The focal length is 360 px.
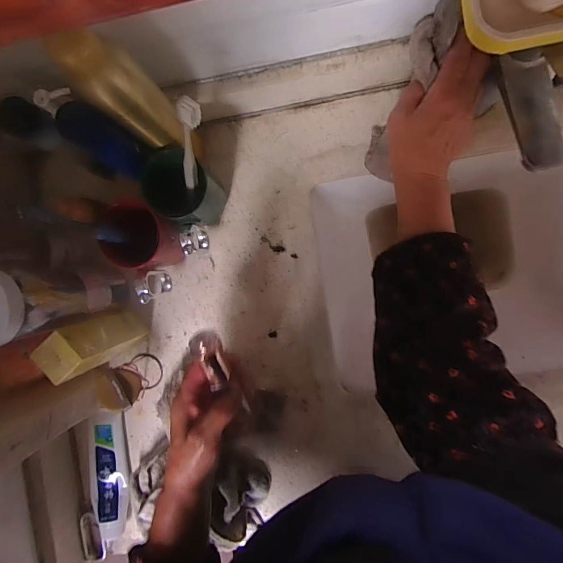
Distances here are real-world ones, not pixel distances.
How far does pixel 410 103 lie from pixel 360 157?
0.102 m

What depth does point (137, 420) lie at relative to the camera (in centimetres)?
49.8

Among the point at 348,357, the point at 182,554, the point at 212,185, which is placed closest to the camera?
the point at 182,554

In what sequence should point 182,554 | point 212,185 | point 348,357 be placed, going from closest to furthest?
point 182,554 → point 212,185 → point 348,357

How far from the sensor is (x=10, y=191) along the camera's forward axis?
454 mm

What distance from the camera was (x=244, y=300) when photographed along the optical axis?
47.8cm

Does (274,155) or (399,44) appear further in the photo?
(274,155)

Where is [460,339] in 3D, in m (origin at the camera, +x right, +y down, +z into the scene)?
(0.157, 0.051, 0.313)

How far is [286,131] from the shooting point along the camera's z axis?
1.521ft

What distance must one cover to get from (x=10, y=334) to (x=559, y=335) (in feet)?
2.158

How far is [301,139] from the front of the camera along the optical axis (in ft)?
1.514

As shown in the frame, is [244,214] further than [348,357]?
No

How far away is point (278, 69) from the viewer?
40.1 centimetres

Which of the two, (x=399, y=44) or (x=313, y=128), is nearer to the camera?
(x=399, y=44)

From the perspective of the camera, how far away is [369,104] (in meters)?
0.452

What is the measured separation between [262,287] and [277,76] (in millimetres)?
251

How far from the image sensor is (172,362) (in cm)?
49.0

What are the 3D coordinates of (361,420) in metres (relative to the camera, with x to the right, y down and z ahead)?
(0.109, 0.189, 0.486)

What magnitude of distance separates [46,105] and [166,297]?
0.828ft

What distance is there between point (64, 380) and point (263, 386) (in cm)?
23.0

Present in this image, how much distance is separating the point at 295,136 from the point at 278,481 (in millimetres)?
461

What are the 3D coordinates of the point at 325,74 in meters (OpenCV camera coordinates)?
(0.050, -0.233, 0.402)

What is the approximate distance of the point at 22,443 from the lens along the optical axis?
1.182ft
